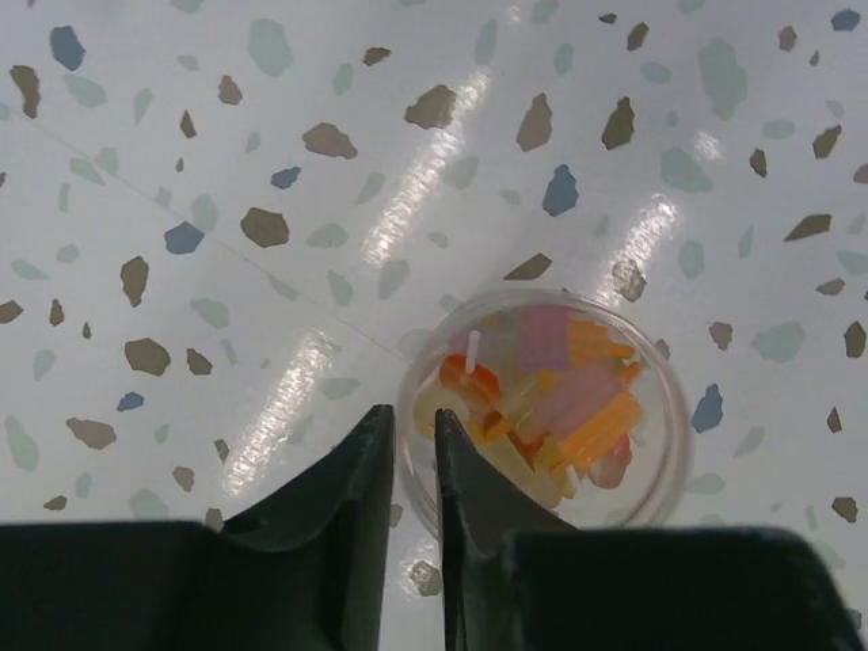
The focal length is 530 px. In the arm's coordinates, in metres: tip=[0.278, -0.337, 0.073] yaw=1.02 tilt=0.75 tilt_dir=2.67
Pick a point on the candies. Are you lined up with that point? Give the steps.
Candies: at (568, 407)
Going straight down, the gripper lands at: (428, 383)
Offset right in the picture: about 0.049 m
Offset up in the picture: about -0.005 m
Picture right, in the arm's axes = (cos(yaw), sin(yaw)) = (cos(1.02), sin(1.02)) = (0.523, 0.852)
Picture up, in the arm's axes = (-sin(yaw), cos(yaw)) = (-0.852, 0.523)
Move = offset right * picture right + offset up * picture up = 0.049 * (0.523, 0.852) + (-0.005) * (-0.852, 0.523) = (0.030, 0.039) m
Target = tip + move = (0.278, -0.337) + (0.030, 0.039) = (0.308, -0.298) m
Distance to move = sqrt(0.030^2 + 0.039^2) = 0.049 m
Lined up (within 0.02 m)? 0.049 >= 0.02, so no
